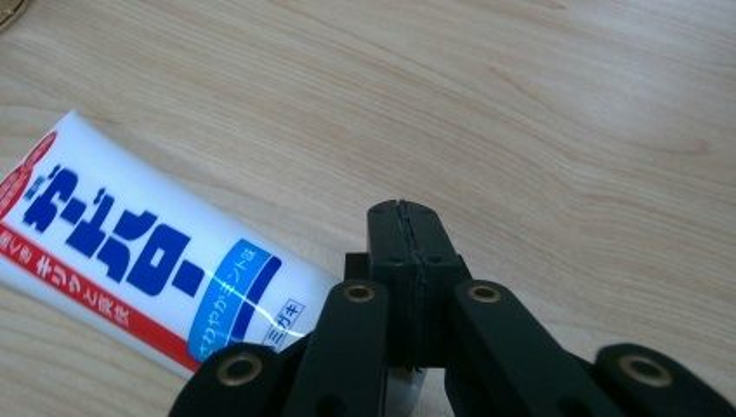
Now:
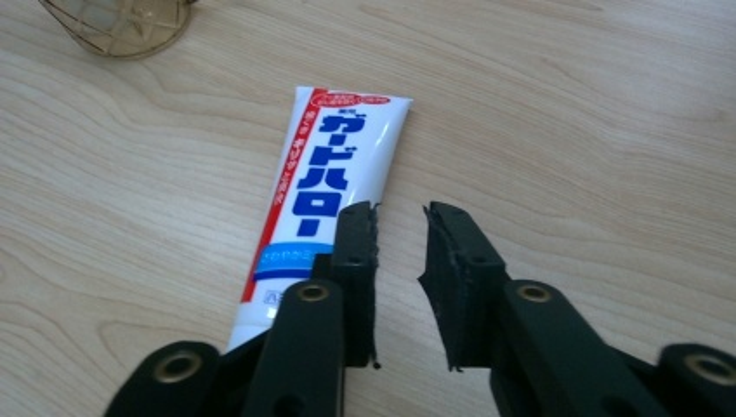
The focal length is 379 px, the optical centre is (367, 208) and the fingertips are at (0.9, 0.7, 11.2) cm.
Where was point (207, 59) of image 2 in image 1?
[46, 58]
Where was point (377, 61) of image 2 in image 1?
[278, 67]
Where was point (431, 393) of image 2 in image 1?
out of view
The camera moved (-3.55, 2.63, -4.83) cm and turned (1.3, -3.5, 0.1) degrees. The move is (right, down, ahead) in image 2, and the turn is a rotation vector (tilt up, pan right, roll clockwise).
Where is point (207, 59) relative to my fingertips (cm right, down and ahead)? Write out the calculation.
In image 1: (46, 58)
Lens distortion: small
Without the rotation = (46, 58) rotated by (-1.3, 3.5, -0.1) degrees = (86, 75)
Parallax in x = 86 - 207 = -121 px
Pixels from centre = 86 - 367 = -281 px
Depth = (focal length · move right - pixels from centre · move ahead) / parallax = (379 · (-3.55) - (-281) · (-4.83)) / (-121) = (-1345.45 - 1357.23) / (-121) = -2702.68 / (-121) = 22.3 cm
Right of the camera = (x - centre x) · depth / focal length = (207 - 367) · 22.3 / 379 = -9.4 cm
Down from the camera = (y - centre y) · depth / focal length = (59 - 208) · 22.3 / 379 = -8.8 cm
Offset = (right, down, depth) - fingertips = (-9.4, -8.8, 22.3) - (0.9, 0.7, 11.2) = (-10.3, -9.5, 11.1) cm
Between the fingers? no
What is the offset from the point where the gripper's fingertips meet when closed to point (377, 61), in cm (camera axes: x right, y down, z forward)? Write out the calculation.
In image 1: (278, 67)
Lens distortion: small
Without the rotation = (278, 67) rotated by (-1.3, 3.5, -0.1) degrees = (302, 79)
Parallax in x = 302 - 377 = -75 px
Pixels from centre = 302 - 367 = -65 px
Depth = (focal length · move right - pixels from centre · move ahead) / parallax = (379 · (-3.55) - (-65) · (-4.83)) / (-75) = (-1345.45 - 313.95) / (-75) = -1659.4 / (-75) = 22.1 cm
Right of the camera = (x - centre x) · depth / focal length = (377 - 367) · 22.1 / 379 = 0.6 cm
Down from the camera = (y - centre y) · depth / focal length = (61 - 208) · 22.1 / 379 = -8.6 cm
Offset = (right, down, depth) - fingertips = (0.6, -8.6, 22.1) - (0.9, 0.7, 11.2) = (-0.3, -9.3, 10.9) cm
Between the fingers? no
